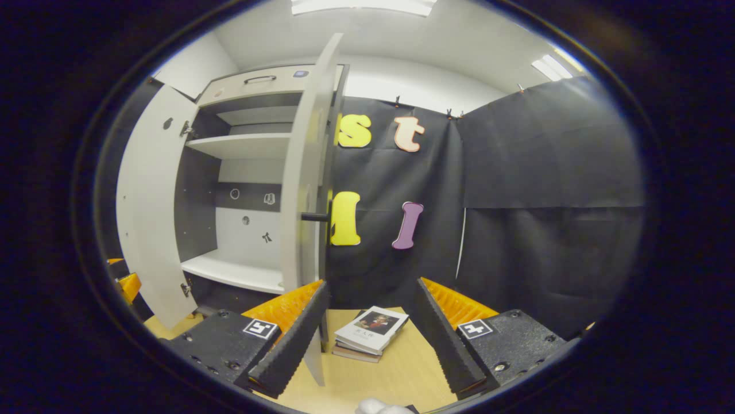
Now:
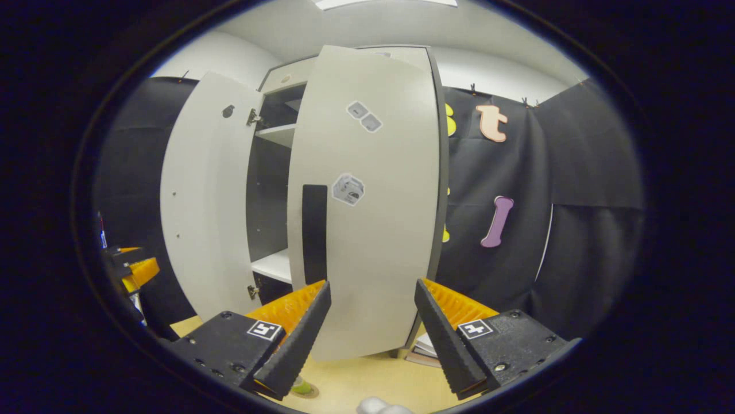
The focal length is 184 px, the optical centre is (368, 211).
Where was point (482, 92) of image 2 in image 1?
[405, 104]
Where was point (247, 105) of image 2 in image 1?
[183, 117]
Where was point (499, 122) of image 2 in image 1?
[415, 133]
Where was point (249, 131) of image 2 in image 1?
[181, 141]
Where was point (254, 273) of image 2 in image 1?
[184, 273]
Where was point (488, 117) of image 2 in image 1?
[405, 128]
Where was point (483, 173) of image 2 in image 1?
[392, 180]
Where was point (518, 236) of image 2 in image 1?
[431, 238]
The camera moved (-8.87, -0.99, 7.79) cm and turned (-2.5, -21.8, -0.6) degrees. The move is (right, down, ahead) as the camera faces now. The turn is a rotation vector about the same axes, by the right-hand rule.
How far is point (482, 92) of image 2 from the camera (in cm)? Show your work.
Match in image 1: (405, 104)
Lens distortion: too large to triangulate
Estimated depth ~ 70.3 cm
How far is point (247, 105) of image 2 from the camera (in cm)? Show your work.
Match in image 1: (183, 117)
Lens distortion: too large to triangulate
Estimated depth ~ 34.0 cm
